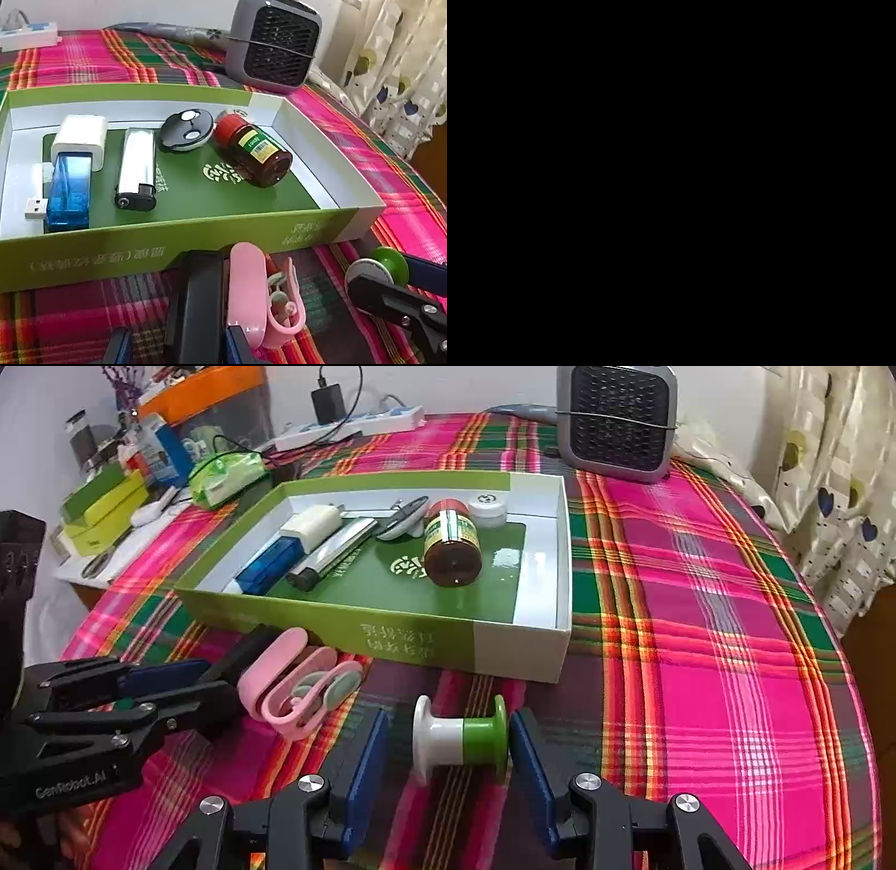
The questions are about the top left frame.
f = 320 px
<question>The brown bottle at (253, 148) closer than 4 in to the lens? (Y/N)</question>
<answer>N</answer>
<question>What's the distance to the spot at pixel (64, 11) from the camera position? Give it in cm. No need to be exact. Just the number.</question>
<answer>45</answer>
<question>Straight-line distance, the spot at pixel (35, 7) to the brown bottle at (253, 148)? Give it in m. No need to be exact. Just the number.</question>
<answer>0.49</answer>
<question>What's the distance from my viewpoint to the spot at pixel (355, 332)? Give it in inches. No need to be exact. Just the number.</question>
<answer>6</answer>
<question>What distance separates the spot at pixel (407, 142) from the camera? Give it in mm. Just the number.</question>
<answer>884</answer>
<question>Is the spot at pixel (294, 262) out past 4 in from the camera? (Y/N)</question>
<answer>Y</answer>
